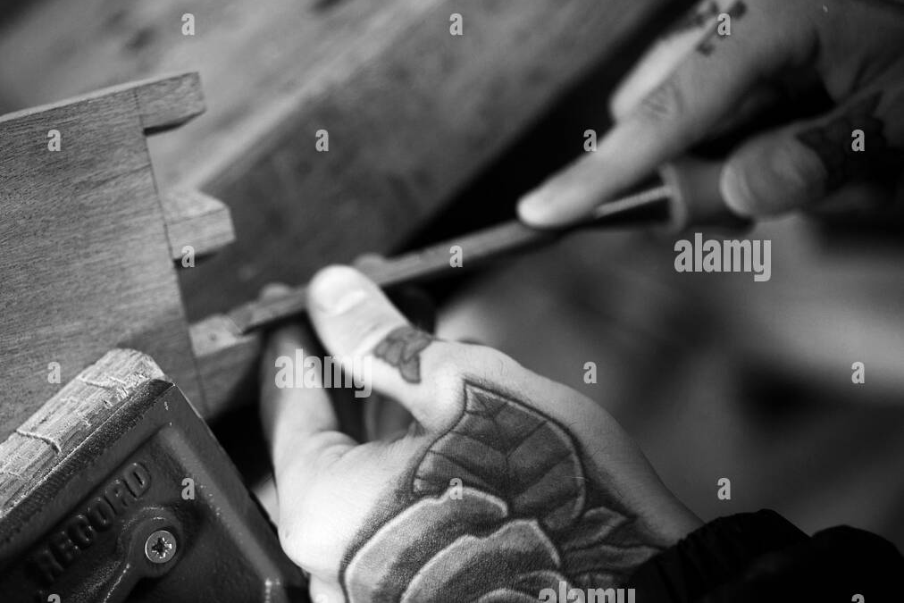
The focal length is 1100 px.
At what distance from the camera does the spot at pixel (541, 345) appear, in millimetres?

559 millimetres

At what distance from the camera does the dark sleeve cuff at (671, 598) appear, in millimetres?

328 millimetres

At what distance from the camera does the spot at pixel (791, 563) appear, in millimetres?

305 millimetres

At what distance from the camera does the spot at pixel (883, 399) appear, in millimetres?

479 millimetres

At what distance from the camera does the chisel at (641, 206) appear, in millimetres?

467 millimetres

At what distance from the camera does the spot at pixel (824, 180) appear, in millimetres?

453 millimetres

